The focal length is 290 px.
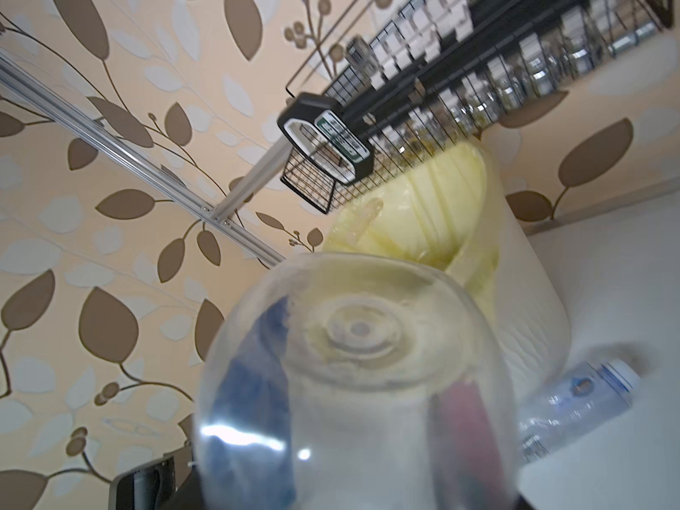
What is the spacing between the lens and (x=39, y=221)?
578mm

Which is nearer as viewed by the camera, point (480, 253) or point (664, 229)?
point (480, 253)

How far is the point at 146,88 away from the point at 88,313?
1.439 feet

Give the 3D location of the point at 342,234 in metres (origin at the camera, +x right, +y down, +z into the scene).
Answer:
(0.005, -0.032, 0.472)

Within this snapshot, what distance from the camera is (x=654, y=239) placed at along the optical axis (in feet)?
1.266

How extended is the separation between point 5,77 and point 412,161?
0.843 metres

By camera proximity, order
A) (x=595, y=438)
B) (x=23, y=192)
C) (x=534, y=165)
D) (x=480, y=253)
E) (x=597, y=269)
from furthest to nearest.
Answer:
(x=23, y=192)
(x=534, y=165)
(x=597, y=269)
(x=595, y=438)
(x=480, y=253)

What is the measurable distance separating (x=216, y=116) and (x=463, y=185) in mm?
465

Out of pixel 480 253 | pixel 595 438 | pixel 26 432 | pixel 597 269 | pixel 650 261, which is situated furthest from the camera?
pixel 26 432

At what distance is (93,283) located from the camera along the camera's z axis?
2.001 ft

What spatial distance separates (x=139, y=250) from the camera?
675 millimetres

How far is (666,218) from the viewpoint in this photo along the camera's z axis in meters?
0.387

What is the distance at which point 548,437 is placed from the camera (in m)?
0.360

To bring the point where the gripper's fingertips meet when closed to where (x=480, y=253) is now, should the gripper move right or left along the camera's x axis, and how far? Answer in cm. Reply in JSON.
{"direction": "right", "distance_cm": 12.1}

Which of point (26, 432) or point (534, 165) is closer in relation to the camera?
point (534, 165)

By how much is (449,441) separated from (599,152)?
0.534 meters

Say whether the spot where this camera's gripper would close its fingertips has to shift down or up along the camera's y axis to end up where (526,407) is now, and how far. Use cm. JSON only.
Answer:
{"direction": "down", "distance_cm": 13.3}

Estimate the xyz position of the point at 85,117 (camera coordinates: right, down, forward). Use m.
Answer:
(-0.575, -0.290, 0.643)

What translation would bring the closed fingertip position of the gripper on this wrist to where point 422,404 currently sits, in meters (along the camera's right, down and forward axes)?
(0.027, -0.002, 0.001)

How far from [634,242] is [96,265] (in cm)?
96.9

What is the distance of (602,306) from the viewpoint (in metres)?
0.393

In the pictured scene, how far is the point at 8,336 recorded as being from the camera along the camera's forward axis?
0.518 metres

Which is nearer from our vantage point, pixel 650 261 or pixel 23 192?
pixel 650 261

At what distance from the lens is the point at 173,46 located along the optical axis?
46.6cm

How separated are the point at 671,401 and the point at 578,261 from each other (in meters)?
0.194

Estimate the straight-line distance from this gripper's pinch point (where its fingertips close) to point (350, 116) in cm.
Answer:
27.7

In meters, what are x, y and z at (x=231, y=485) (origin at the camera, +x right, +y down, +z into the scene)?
(-0.023, 0.046, 0.062)
